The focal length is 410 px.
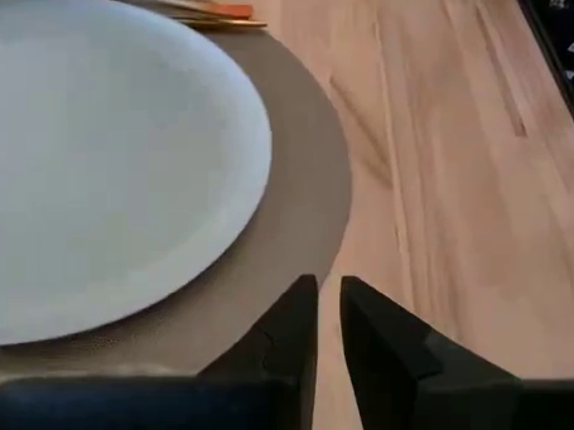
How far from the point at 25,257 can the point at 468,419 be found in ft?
0.762

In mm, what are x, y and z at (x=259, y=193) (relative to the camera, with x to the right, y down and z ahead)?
(-17, -13, 257)

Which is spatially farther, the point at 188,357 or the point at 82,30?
the point at 82,30

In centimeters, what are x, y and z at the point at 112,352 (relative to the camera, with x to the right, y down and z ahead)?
(-8.7, 6.9, 20.3)

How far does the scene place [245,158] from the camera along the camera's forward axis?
27.7cm

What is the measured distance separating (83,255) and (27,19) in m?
0.205

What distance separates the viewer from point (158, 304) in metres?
0.221

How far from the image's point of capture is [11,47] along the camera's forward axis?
0.291 m

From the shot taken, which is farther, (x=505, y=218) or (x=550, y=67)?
(x=550, y=67)

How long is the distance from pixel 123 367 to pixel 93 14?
0.276 metres

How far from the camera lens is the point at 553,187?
0.342m

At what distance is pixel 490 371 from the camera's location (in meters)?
0.060

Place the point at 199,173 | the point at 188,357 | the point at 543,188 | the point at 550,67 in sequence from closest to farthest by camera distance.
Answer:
1. the point at 188,357
2. the point at 199,173
3. the point at 543,188
4. the point at 550,67

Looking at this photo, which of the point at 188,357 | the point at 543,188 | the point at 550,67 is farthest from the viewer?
the point at 550,67

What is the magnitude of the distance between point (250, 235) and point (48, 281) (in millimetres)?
112

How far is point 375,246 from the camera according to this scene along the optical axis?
27.2 cm

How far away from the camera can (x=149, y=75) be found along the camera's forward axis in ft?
1.020

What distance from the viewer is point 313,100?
33.8 cm

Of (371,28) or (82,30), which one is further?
(371,28)

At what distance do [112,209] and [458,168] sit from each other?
0.260 meters

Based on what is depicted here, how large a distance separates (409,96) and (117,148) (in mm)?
251

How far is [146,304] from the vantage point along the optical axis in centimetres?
20.8

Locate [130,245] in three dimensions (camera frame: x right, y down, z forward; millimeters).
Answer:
(-89, 17, 232)
